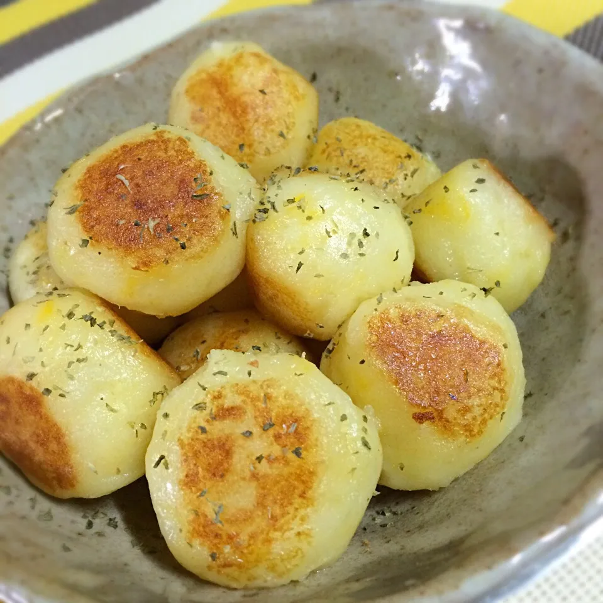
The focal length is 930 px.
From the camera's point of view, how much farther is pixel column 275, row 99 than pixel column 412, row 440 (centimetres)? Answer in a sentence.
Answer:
The depth gap between pixel column 412, row 440 and the farther pixel column 275, row 99 is 3.7 cm.
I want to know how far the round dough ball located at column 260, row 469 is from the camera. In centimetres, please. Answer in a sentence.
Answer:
The camera sees the round dough ball located at column 260, row 469 at a depth of 14.7 cm.
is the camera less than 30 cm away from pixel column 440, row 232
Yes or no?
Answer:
Yes.
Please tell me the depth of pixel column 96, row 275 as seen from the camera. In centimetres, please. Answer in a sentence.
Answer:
Measured from the camera, pixel column 96, row 275 is 16.2 cm away.
